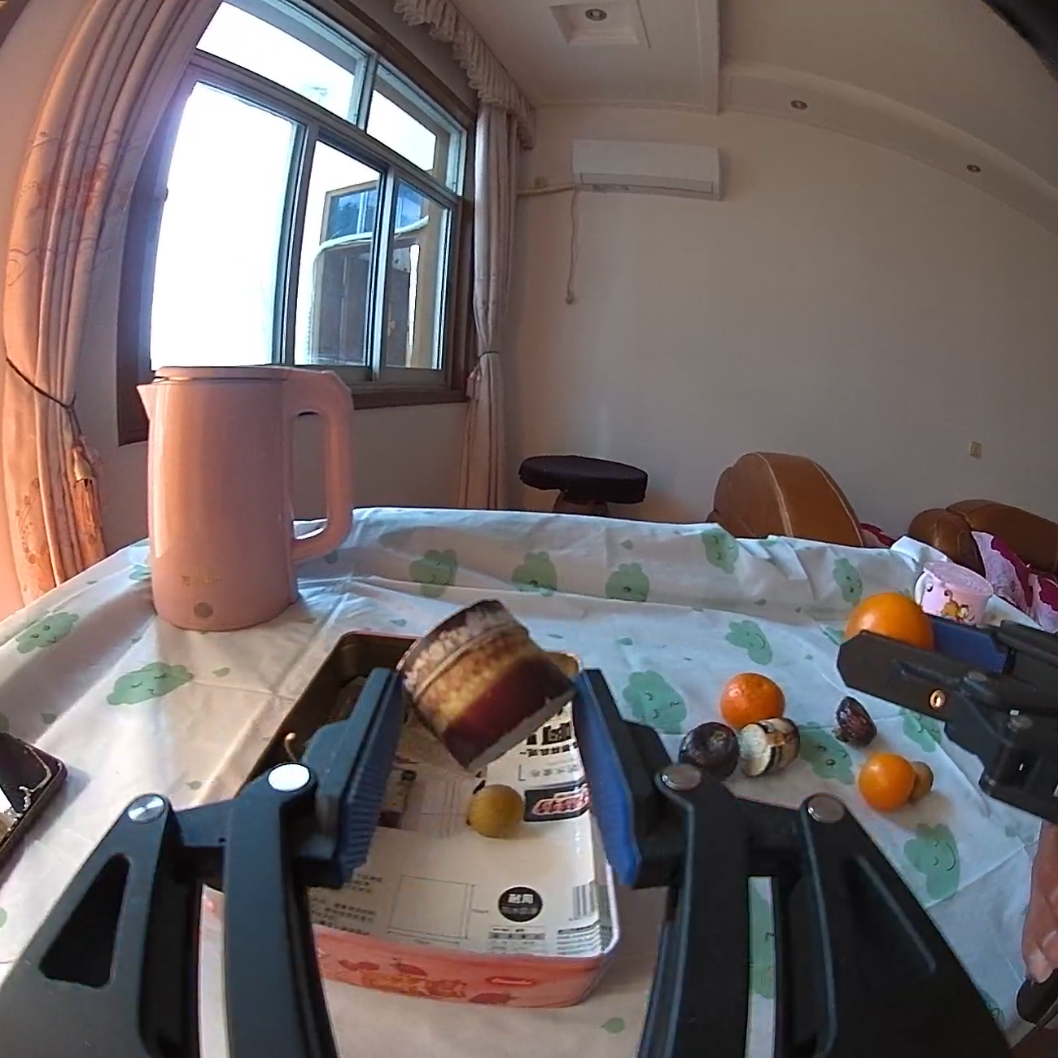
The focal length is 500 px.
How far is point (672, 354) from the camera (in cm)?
229.5
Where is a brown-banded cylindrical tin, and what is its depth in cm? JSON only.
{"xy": [485, 695], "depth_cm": 10.2}
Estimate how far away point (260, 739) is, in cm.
25.8
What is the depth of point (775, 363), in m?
2.103
